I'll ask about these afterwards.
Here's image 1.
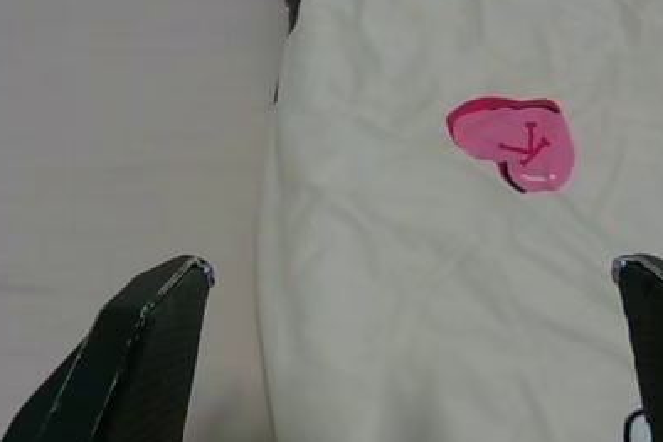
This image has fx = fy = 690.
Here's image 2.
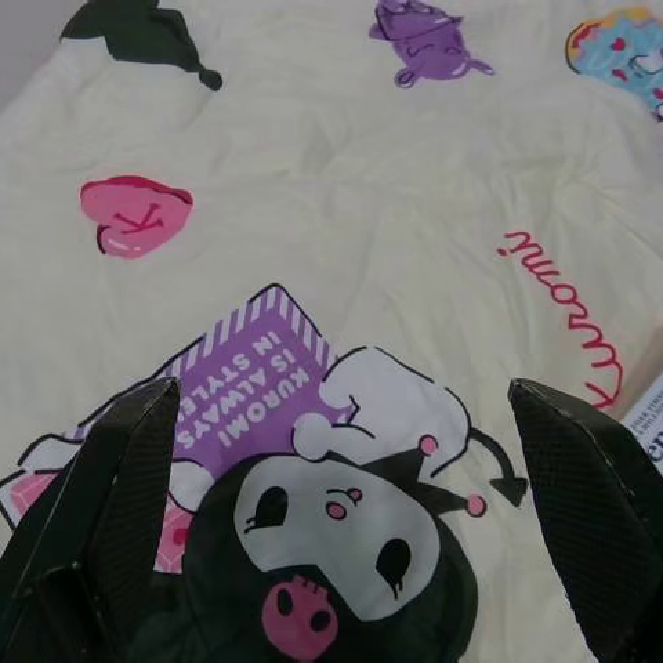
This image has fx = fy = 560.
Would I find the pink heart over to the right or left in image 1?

right

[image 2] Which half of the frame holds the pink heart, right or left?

left

